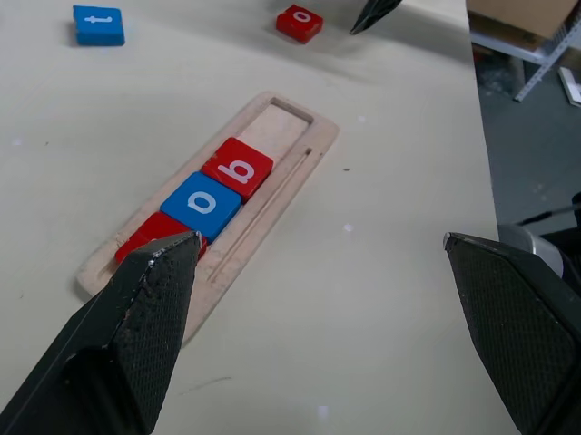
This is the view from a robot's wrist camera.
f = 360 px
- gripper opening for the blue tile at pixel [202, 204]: 3 cm
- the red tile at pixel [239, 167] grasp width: 3 cm
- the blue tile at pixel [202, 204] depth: 18 cm
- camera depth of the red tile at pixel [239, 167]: 20 cm
